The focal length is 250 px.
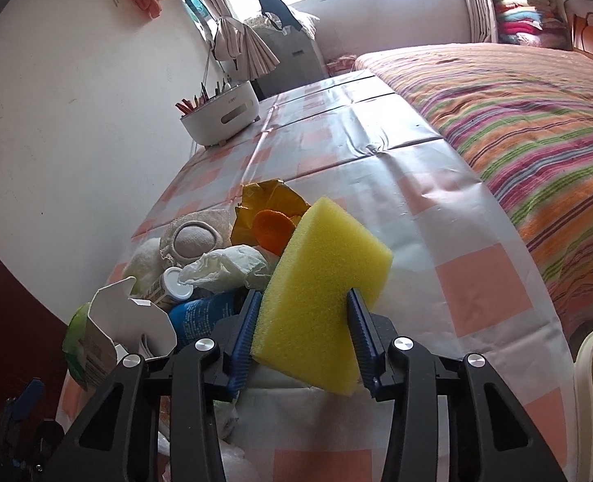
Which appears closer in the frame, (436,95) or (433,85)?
(436,95)

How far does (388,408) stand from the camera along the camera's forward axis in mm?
107

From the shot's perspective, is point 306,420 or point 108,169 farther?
point 108,169

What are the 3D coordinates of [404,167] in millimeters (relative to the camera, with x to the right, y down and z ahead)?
(115, -79, 245)

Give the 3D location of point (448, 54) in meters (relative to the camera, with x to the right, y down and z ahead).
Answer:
(0.555, -0.684, 0.599)

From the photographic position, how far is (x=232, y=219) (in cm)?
30.7

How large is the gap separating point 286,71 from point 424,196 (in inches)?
77.06

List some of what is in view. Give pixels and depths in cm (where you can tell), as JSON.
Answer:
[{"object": "blue tube", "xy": [203, 315], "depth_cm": 14.7}, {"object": "orange wrapper", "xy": [266, 215], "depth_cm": 17.9}, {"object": "checked tablecloth", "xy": [444, 213], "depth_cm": 18.1}, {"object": "yellow sponge", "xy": [326, 279], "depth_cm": 11.6}, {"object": "striped bed", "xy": [526, 103]}]

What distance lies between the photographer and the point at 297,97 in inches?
26.78

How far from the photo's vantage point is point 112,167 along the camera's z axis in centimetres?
57.9

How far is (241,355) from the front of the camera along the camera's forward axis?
8.2 cm

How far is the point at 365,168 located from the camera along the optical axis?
271 millimetres

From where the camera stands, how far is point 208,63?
3.738ft

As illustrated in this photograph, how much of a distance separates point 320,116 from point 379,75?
370mm

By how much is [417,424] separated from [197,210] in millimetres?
385

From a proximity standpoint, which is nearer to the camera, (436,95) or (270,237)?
(270,237)

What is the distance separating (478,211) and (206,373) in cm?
21.3

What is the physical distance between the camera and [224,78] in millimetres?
1301
